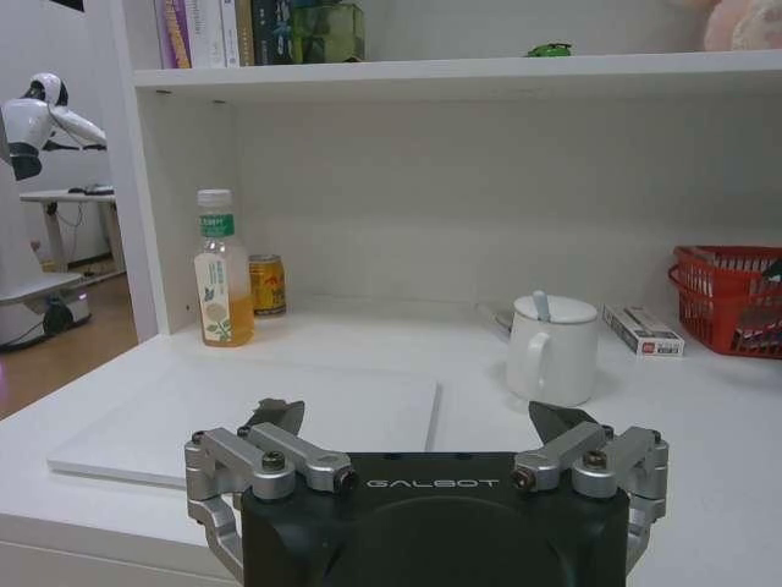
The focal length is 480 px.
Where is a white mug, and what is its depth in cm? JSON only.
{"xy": [552, 354], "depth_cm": 47.3}
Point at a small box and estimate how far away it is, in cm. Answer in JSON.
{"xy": [648, 336], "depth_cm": 61.5}
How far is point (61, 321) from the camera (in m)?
2.62
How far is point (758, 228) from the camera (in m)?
0.71
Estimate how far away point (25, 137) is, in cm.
250.5
